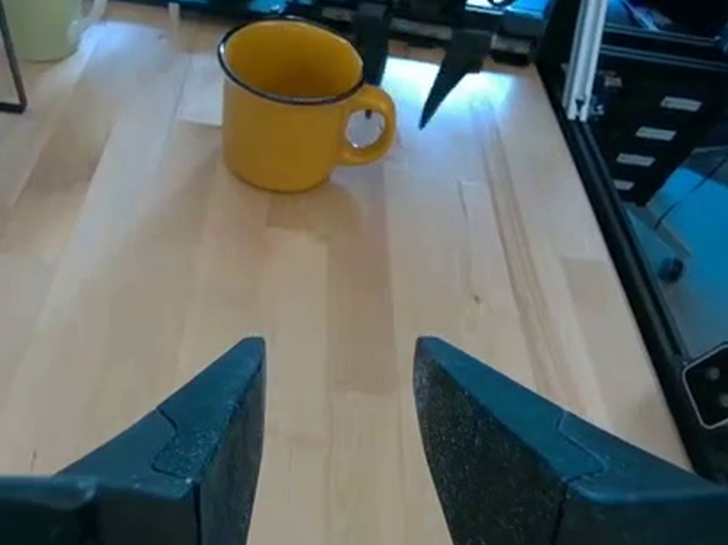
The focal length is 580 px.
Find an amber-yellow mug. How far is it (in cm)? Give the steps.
Position in the image: (304, 150)
Edges: (224, 107), (392, 100)
Apparent size = sqrt((392 - 224)**2 + (107 - 100)**2) = 168 px
Physical size ~ 12.8 cm
Depth = focal length * physical size / apparent size = 580 * 12.8 / 168 = 44.2 cm
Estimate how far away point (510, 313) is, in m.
0.43
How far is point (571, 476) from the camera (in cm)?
5.8
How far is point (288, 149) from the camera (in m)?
0.44
